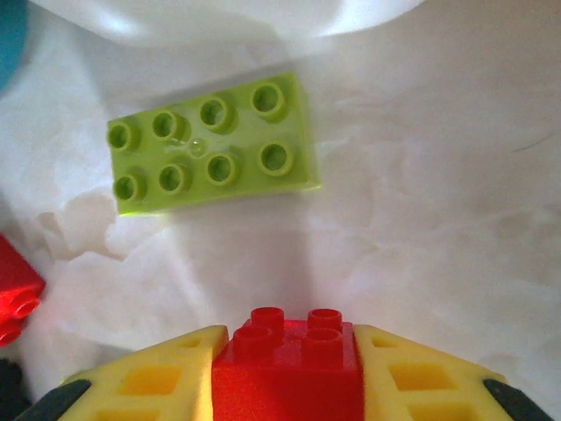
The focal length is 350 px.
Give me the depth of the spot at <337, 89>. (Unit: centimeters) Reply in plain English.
That's 11.0 cm.
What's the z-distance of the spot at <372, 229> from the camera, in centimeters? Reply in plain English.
Somewhere near 10.7 cm.
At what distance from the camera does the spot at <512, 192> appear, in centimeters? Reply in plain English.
That's 9.6 cm.
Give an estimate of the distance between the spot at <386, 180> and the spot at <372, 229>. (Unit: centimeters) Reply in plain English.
Looks like 1.6 cm.
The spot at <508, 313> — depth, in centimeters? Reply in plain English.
Around 9.7 cm.
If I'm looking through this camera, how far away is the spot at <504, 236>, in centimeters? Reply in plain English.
Approximately 9.7 cm.
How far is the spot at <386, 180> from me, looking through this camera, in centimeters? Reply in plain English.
Maybe 10.6 cm.
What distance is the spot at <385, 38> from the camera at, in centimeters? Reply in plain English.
It's about 10.5 cm away.
